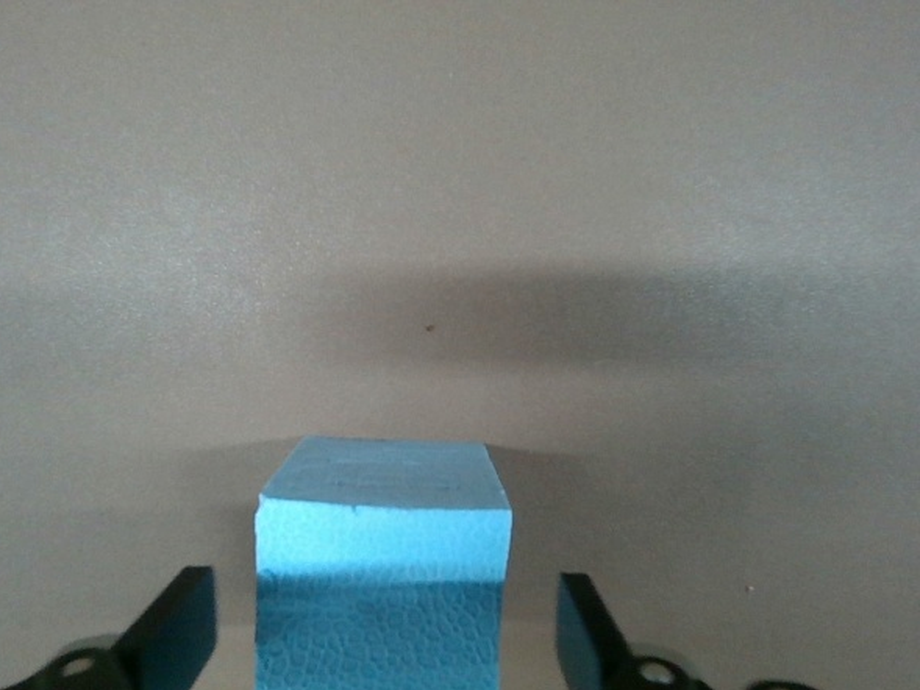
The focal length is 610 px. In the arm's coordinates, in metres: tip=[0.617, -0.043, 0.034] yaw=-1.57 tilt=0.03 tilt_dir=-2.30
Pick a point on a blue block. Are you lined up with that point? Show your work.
Blue block: pixel (385, 601)
Spot straight below the gripper: (387, 610)
Gap right in the image ≈ 0.001 m
Gap up in the image ≈ 0.014 m
Image right, in the arm's axes = (cos(yaw), sin(yaw)) = (cos(-1.57), sin(-1.57)) = (0.001, -1.000)
Image up, in the arm's axes = (-sin(yaw), cos(yaw)) = (1.000, 0.001)
Move = gap right × image right + gap up × image up = 0.001 × (0.001, -1.000) + 0.014 × (1.000, 0.001) = (0.014, -0.001) m
Target = tip + move = (0.617, -0.043) + (0.014, -0.001) = (0.631, -0.044) m
Distance to move = √(0.014² + (-0.001)²) = 0.014 m
Lined up (within 0.02 m)? 0.014 < 0.02, so yes
